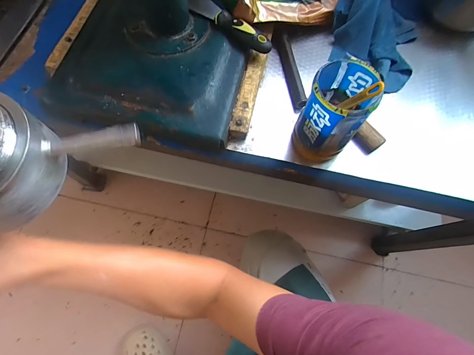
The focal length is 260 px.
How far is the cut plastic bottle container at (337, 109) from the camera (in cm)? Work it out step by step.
Edges: (368, 63), (297, 153)
True size ~ 16.6 cm
Apparent size = sqrt((368 - 297)**2 + (153 - 63)**2) = 115 px
Distance from the camera = focal length * true size / apparent size = 260 * 16.6 / 115 = 37.5 cm
